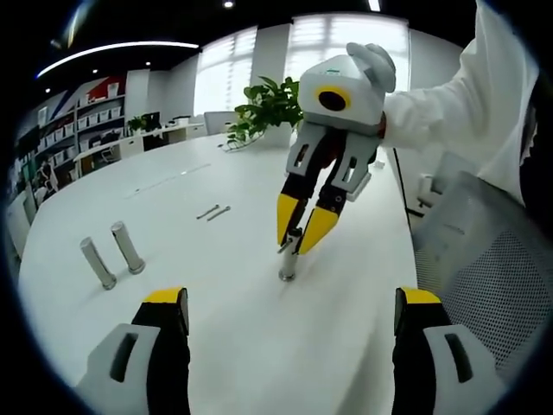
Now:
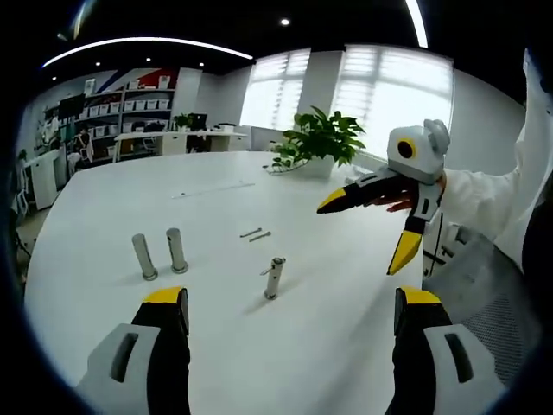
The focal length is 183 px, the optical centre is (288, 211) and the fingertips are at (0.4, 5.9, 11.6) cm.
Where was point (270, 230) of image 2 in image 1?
[229, 204]
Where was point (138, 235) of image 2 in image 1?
[85, 240]
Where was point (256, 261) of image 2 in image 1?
[215, 239]
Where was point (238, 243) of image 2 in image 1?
[194, 225]
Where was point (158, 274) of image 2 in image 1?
[117, 280]
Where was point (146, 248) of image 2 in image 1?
[96, 254]
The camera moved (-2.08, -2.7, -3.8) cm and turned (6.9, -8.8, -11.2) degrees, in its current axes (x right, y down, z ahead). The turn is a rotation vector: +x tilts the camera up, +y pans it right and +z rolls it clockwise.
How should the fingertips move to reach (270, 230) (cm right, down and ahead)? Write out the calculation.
Same point in image 1: (229, 204)
Lens distortion: too large to triangulate
Estimated depth: about 37.6 cm
Right of the camera = (x - centre x) * depth / focal length = (270 - 288) * 37.6 / 183 = -3.7 cm
Down from the camera = (y - centre y) * depth / focal length = (230 - 211) * 37.6 / 183 = 3.9 cm
Offset = (right, down, depth) - fingertips = (-3.7, 3.9, 37.6) - (0.4, 5.9, 11.6) = (-4.1, -2.0, 26.0) cm
Is that point where the fingertips would close? no
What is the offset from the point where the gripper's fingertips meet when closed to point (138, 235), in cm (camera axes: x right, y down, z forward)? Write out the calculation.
Same point in image 1: (85, 240)
Lens distortion: too large to triangulate
Estimated depth: about 16.9 cm
Right of the camera: about -18.5 cm
Down from the camera: about 3.0 cm
Offset = (right, down, depth) - fingertips = (-18.5, 3.0, 16.9) - (0.4, 5.9, 11.6) = (-18.9, -2.9, 5.3) cm
Is that point where the fingertips would close? no
